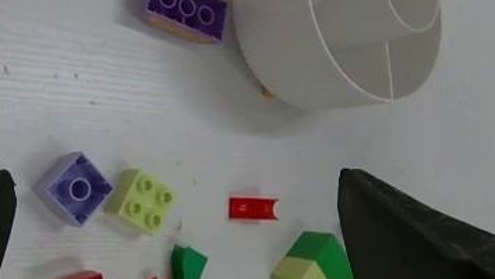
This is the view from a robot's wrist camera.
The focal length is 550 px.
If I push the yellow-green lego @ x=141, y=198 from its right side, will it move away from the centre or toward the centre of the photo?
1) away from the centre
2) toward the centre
1
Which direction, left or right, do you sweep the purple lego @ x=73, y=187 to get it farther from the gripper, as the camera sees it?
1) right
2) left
2
